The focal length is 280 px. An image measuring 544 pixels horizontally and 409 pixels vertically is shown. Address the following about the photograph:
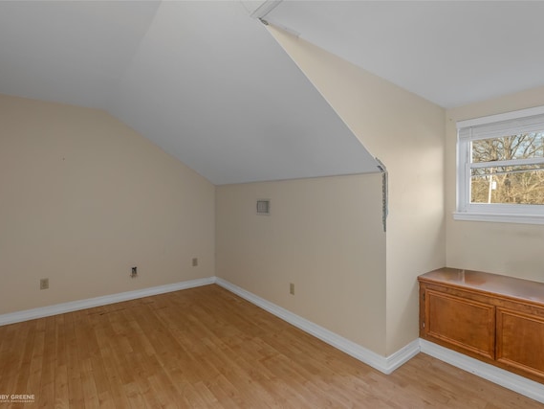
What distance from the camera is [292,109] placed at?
2028mm

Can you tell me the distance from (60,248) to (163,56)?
257cm

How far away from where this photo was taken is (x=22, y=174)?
9.88ft

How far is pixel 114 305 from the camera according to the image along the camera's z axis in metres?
3.46

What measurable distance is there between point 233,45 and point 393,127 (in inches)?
53.8

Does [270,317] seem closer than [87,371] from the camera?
No

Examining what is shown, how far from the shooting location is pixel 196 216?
420 centimetres

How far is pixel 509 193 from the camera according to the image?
2.42 metres

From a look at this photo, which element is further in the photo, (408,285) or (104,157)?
(104,157)

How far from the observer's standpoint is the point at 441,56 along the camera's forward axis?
70.0 inches

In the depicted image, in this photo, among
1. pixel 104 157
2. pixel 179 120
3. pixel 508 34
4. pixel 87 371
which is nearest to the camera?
pixel 508 34

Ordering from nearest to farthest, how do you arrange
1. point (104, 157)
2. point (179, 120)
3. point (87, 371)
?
1. point (87, 371)
2. point (179, 120)
3. point (104, 157)

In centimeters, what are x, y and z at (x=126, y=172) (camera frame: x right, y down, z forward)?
(-190, -41, 363)

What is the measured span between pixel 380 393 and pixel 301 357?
0.64 m

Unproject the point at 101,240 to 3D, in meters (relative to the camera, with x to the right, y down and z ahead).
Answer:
(-2.13, 0.45, 3.47)

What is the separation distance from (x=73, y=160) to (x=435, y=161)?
3941 millimetres

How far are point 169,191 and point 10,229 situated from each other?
5.64 feet

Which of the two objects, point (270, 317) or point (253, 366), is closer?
point (253, 366)

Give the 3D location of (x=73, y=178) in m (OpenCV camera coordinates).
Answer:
(-2.36, -0.31, 3.29)

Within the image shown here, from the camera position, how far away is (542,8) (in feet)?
4.38

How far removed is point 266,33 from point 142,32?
0.96 m

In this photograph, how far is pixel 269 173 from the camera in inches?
122

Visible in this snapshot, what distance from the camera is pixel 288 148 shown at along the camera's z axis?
2.49 metres
